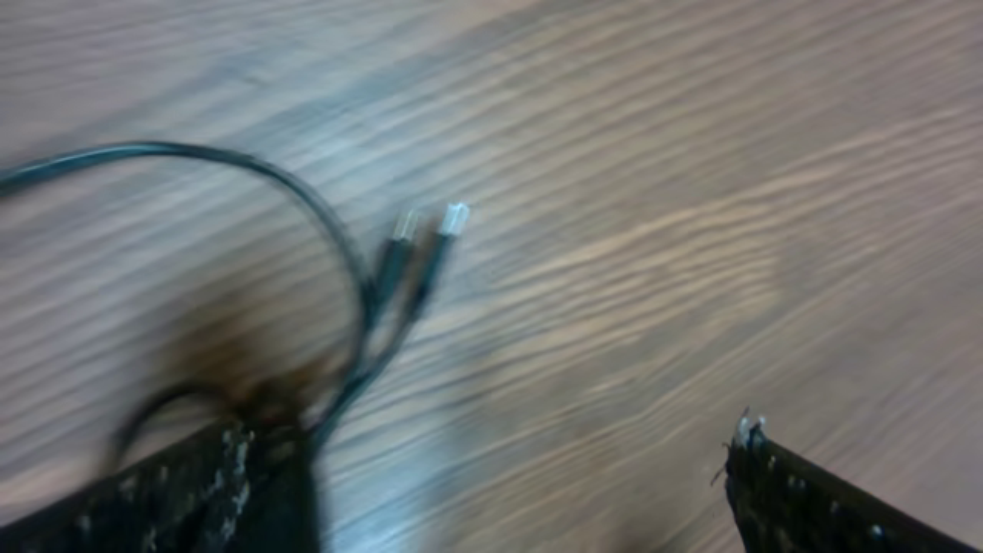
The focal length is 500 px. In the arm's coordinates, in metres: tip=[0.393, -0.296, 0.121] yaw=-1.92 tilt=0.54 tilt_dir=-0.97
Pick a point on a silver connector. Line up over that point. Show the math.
Silver connector: pixel (455, 215)
Spot straight below the gripper: (392, 347)
Gap right in the picture ≈ 0.027 m
Gap up in the picture ≈ 0.058 m
Picture right, in the arm's axes = (cos(yaw), sin(yaw)) = (cos(-1.92), sin(-1.92)) = (-0.342, -0.940)
Picture up, in the arm's axes = (-sin(yaw), cos(yaw)) = (0.940, -0.342)
Move = gap right × picture right + gap up × picture up = 0.027 × (-0.342, -0.940) + 0.058 × (0.940, -0.342) = (0.045, -0.045) m
Goal = tip + move = (0.393, -0.296) + (0.045, -0.045) = (0.438, -0.341) m
Length of the move = √(0.045² + (-0.045)²) = 0.064 m
Lined up to begin with (within 0.02 m)? 0.064 ≥ 0.02, so no
